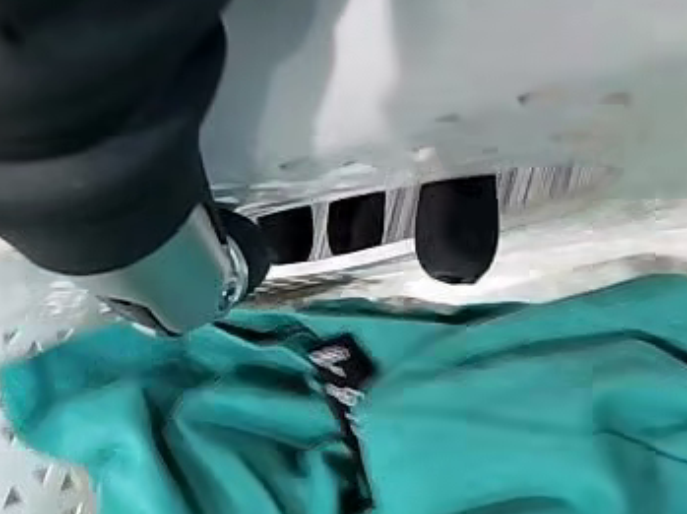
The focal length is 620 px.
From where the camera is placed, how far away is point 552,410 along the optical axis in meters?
0.155

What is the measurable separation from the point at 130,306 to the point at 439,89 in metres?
0.052

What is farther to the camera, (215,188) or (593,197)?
(593,197)

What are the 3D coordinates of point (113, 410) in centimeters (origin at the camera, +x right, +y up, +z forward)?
(-6.4, -4.3, 17.1)

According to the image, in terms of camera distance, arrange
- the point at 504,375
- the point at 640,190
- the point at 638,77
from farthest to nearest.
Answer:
the point at 504,375 > the point at 640,190 > the point at 638,77

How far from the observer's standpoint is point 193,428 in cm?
17.4

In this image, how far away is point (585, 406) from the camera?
154 millimetres

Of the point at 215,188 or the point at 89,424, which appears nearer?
the point at 215,188

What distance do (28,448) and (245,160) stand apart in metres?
0.139

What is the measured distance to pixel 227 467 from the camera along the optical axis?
173mm

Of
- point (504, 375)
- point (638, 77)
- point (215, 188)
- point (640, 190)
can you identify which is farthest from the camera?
point (504, 375)

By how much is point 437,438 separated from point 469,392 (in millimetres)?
14

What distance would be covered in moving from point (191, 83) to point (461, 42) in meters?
0.031

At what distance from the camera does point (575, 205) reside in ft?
0.454

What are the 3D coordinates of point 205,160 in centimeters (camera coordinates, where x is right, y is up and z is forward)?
(-2.0, 1.4, 8.9)

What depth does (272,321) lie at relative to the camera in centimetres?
18.4

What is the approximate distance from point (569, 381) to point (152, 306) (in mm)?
110

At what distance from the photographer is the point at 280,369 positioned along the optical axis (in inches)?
7.18

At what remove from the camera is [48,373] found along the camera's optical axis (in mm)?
178

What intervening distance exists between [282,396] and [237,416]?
0.014m

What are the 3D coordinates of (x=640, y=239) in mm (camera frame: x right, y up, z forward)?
(77, 5, 167)

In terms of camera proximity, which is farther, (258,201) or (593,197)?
(593,197)

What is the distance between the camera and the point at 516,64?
0.235ft
